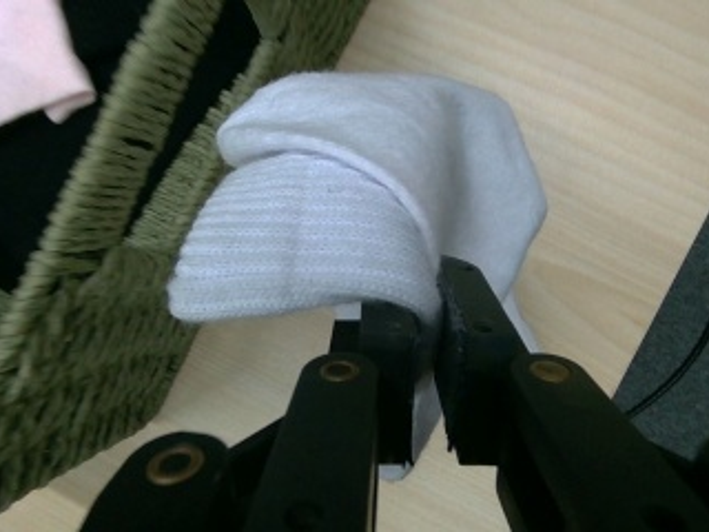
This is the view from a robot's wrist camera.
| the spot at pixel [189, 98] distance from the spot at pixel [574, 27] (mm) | 180 |
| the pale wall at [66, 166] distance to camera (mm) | no pale wall in this image |
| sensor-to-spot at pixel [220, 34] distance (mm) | 222 |
